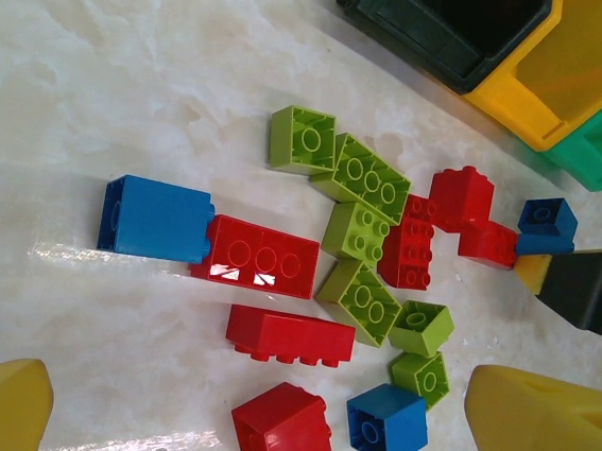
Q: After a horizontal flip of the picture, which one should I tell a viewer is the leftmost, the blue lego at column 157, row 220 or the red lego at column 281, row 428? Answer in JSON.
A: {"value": "the red lego"}
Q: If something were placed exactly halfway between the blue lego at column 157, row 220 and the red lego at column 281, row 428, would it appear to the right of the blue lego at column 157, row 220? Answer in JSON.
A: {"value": "yes"}
